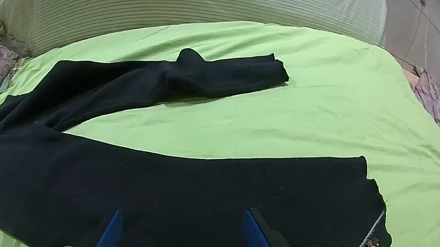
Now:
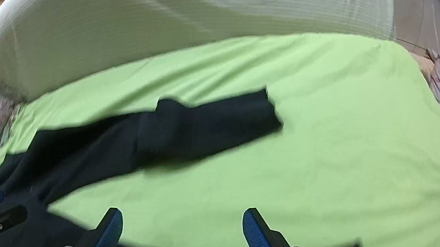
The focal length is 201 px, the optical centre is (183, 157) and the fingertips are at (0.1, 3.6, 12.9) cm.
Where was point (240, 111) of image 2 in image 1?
[254, 66]
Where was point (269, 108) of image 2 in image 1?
[279, 64]
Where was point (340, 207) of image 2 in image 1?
[339, 137]
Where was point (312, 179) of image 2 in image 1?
[315, 116]
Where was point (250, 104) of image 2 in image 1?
[261, 62]
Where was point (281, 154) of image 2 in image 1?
[287, 98]
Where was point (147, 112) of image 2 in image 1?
[167, 61]
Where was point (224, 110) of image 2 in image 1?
[239, 65]
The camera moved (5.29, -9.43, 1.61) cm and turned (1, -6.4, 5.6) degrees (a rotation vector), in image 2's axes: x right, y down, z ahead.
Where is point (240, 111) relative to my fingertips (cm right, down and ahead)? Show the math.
Same point in image 1: (254, 66)
Lens distortion: too large to triangulate
Depth ≈ 29.1 cm
Right of the camera ≈ 8.7 cm
Down from the camera ≈ -6.9 cm
Offset = (right, down, depth) − fingertips = (8.7, -6.9, 29.1) − (0.1, 3.6, 12.9) = (8.6, -10.5, 16.2) cm
Would closing now pinch that exact spot? no
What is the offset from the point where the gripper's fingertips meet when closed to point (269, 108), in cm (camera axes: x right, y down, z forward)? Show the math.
Same point in image 1: (279, 64)
Lens distortion: too large to triangulate
Depth ≈ 28.1 cm
Right of the camera ≈ 13.1 cm
Down from the camera ≈ -7.5 cm
Offset = (right, down, depth) − fingertips = (13.1, -7.5, 28.1) − (0.1, 3.6, 12.9) = (13.0, -11.1, 15.2) cm
Would closing now pinch that exact spot? no
